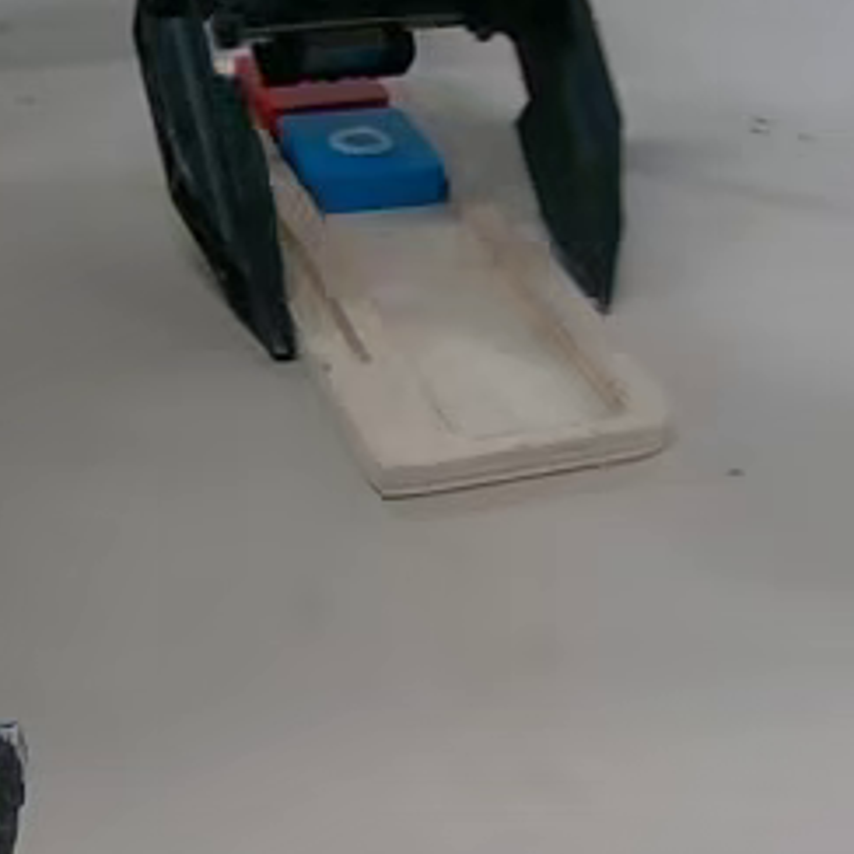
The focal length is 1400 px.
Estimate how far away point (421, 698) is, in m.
0.206
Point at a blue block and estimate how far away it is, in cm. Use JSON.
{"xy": [362, 159], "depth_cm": 30.4}
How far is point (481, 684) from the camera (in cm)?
20.8
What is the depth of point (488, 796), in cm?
19.3
